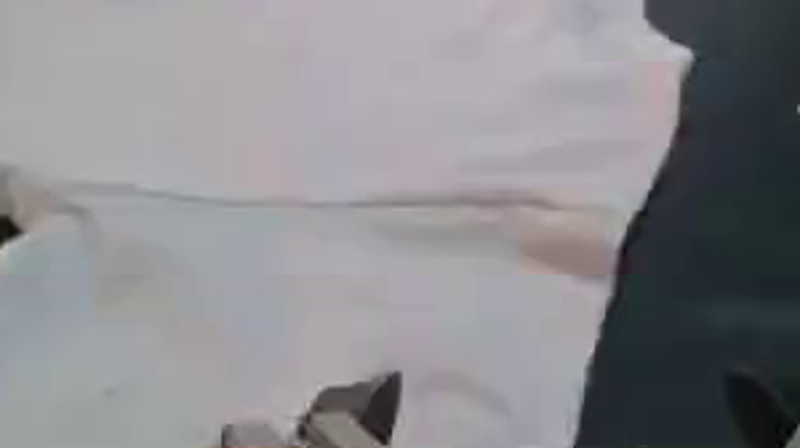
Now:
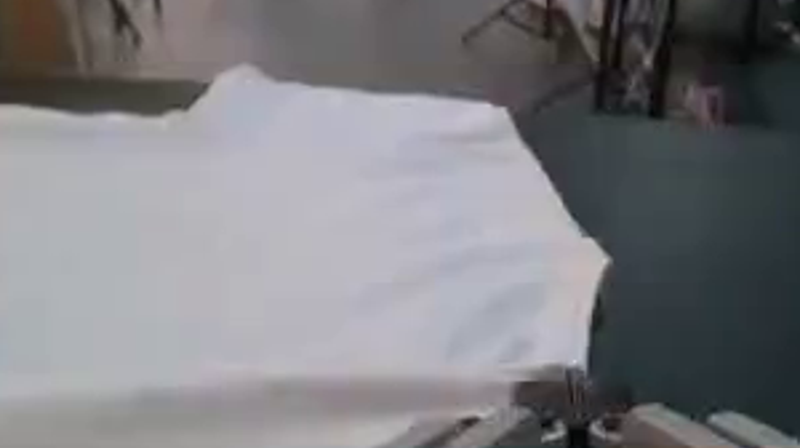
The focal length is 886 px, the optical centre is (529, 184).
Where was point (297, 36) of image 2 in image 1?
out of view
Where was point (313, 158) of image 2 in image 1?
out of view
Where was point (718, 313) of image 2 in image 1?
[743, 19]
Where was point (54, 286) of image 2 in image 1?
out of view
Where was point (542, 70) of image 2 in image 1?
out of view
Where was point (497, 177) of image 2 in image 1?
out of view
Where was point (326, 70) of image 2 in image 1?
out of view
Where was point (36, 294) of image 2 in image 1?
out of view
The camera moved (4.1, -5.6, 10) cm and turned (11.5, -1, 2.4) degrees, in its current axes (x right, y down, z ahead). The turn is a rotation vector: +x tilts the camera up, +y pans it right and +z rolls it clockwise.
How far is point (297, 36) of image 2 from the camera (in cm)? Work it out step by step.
In image 1: out of view, so can't triangulate
Depth by eye ≈ 347.9 cm
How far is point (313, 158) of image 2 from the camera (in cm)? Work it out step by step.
In image 1: out of view, so can't triangulate
Depth by eye ≈ 52.3 cm
